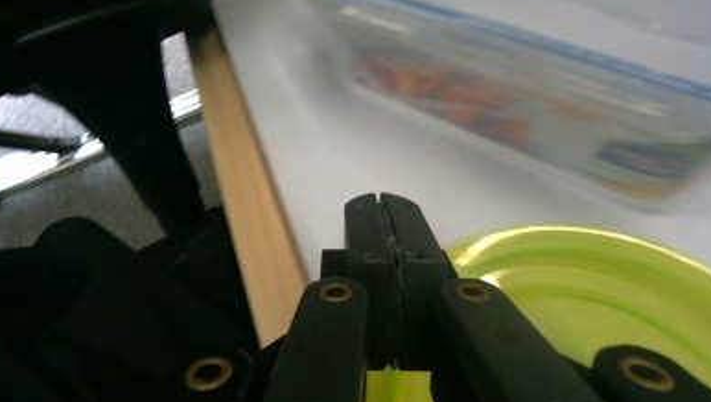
### depth of the round green lid located at 599,307
Roughly is fine. Tell me briefly.
Depth: 15 cm.

### Is the spot at 406,248 located more distant from the camera compared to the spot at 524,128?
no

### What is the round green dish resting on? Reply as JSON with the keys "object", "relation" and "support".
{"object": "round green dish", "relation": "on", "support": "white tabletop"}

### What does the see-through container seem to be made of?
Clear plastic

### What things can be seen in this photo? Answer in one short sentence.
A black gripper, a round green dish, a clear container with things inside, a white table with a tan edge, and some black items to the left are in view.

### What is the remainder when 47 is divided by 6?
The remainder is 5.

### Tell me how far it is between the round green lid located at 599,307 and the spot at 406,248. Roughly is fine. Answer in a sentence.
It's about 11 cm.

